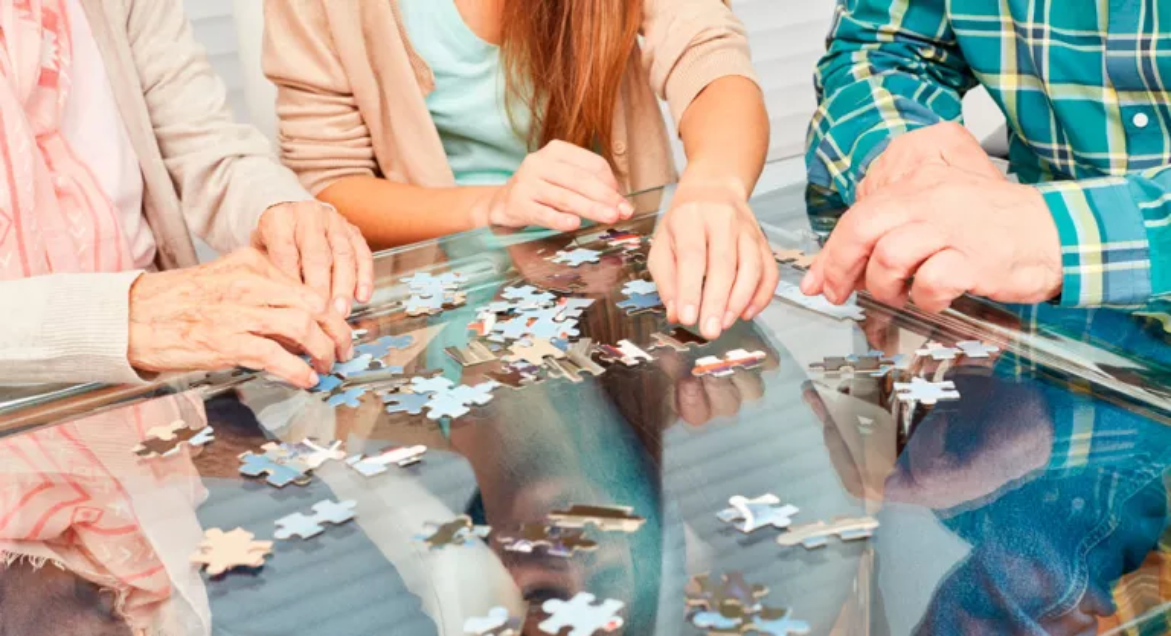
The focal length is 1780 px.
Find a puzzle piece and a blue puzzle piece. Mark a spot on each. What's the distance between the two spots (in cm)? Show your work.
Puzzle piece: at (598, 517), depth ~ 77.2 cm
Blue puzzle piece: at (272, 470), depth ~ 82.6 cm
Difference across the image ~ 15.2 cm
Depth difference = 82.6 - 77.2 = 5.4 cm
Total distance = sqrt(difference across the image**2 + depth difference**2) = sqrt(15.2**2 + 5.4**2) = 16.1 cm
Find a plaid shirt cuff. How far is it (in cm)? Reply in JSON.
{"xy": [1100, 243], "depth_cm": 90.2}
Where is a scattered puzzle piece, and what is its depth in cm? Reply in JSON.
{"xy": [827, 531], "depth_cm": 75.3}
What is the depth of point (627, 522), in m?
0.769
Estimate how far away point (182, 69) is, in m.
1.292
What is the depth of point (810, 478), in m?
0.795
